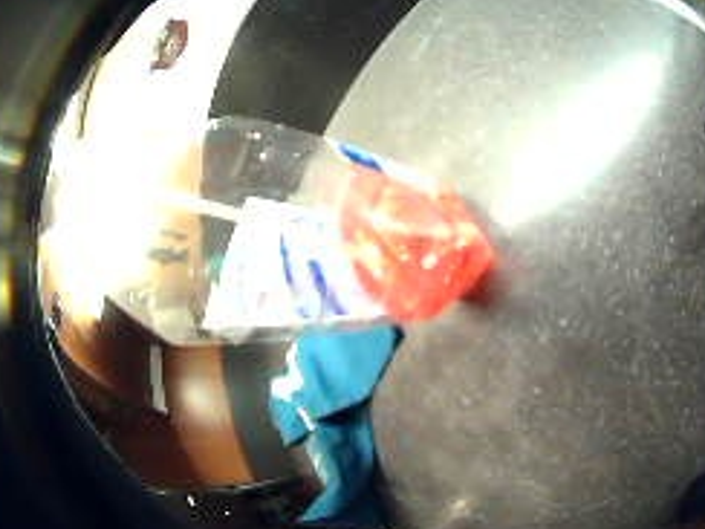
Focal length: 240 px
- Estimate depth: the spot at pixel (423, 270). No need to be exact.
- 9 cm
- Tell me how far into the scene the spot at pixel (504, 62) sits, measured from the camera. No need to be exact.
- 10 cm
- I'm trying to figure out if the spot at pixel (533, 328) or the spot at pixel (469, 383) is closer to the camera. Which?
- the spot at pixel (533, 328)
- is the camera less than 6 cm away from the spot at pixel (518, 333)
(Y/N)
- N
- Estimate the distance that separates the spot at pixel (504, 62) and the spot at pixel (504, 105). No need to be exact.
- 4 cm
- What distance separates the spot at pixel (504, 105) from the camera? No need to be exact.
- 10 cm
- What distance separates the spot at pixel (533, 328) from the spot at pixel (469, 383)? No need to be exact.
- 6 cm
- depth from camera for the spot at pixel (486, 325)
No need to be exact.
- 12 cm
